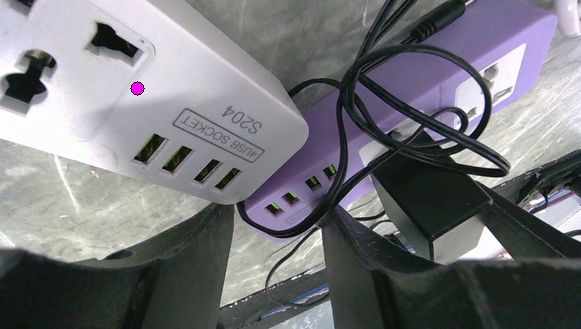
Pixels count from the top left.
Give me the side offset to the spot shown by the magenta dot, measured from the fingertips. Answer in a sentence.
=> The side offset from the fingertips to the spot shown by the magenta dot works out to 3.2 cm to the left.
